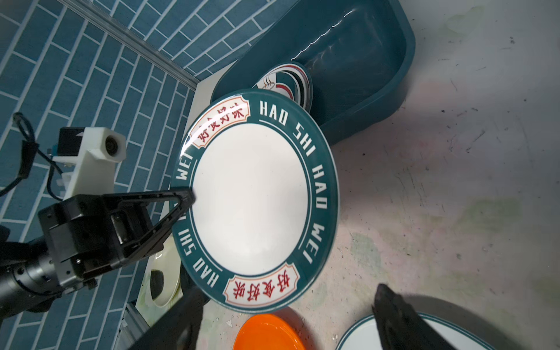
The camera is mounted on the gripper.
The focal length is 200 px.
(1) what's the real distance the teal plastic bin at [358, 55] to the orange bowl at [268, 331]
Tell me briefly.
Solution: Around 42 centimetres.
